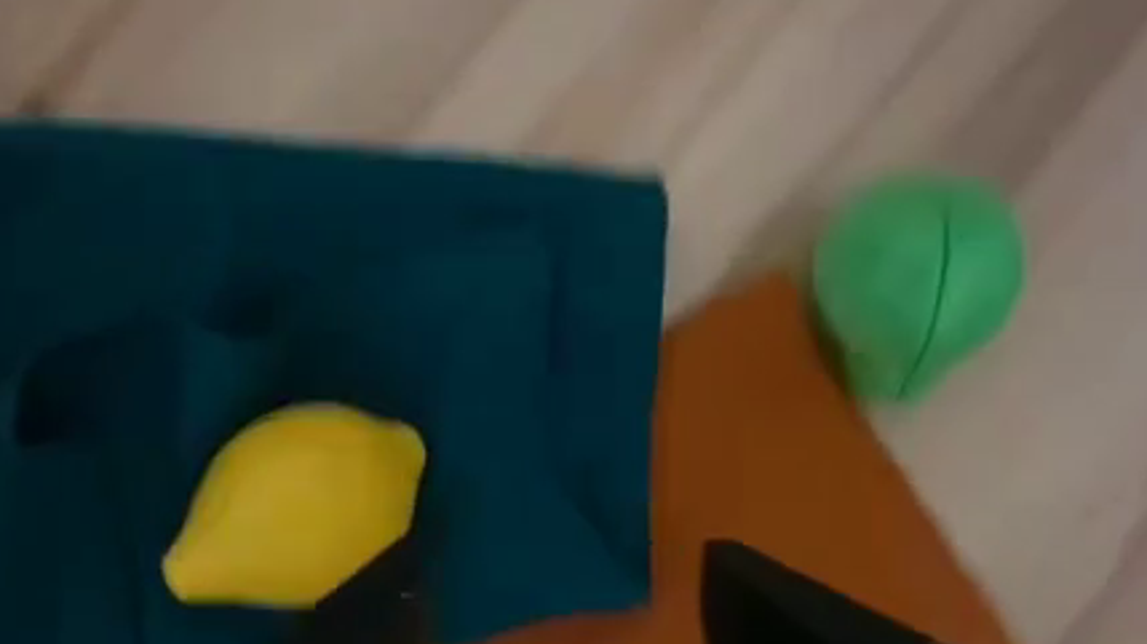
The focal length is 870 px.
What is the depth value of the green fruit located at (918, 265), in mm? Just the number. 201
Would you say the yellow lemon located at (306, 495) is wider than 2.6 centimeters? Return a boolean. true
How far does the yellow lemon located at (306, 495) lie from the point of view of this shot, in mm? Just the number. 184
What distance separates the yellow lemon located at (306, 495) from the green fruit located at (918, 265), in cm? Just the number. 14.9
